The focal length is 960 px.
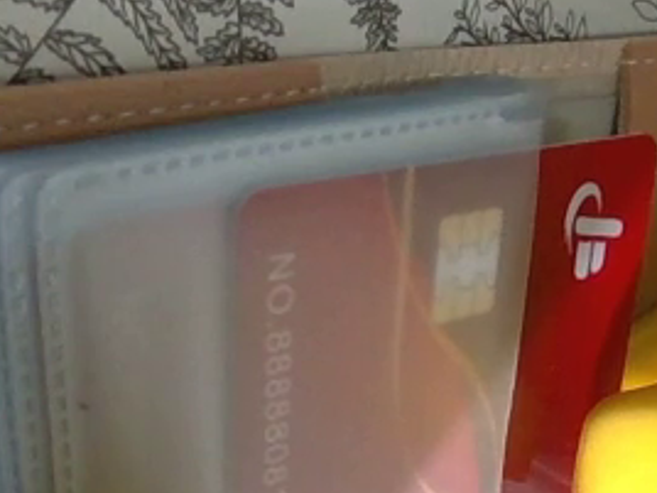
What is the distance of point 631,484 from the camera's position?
10.7cm

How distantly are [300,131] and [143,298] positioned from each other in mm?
20

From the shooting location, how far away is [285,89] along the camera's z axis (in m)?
0.10

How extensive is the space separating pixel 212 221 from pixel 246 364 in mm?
14

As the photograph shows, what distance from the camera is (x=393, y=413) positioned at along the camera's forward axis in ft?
0.32

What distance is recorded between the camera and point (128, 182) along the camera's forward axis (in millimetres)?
73

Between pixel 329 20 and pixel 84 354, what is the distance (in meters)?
0.04

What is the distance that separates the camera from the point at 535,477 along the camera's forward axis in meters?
0.11

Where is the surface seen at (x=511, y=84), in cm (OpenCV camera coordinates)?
(1.9, -1.7, 10.8)

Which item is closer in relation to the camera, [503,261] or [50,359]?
[50,359]

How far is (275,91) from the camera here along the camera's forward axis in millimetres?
96

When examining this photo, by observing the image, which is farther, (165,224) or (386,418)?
(386,418)

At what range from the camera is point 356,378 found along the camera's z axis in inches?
3.65

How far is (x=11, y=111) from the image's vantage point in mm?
78

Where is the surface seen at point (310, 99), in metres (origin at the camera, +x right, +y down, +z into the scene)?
(-0.002, -0.015, 0.099)

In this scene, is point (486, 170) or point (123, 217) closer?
point (123, 217)

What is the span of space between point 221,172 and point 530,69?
5.3 cm

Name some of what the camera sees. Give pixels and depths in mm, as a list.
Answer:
- red card (589, 391): 112 mm
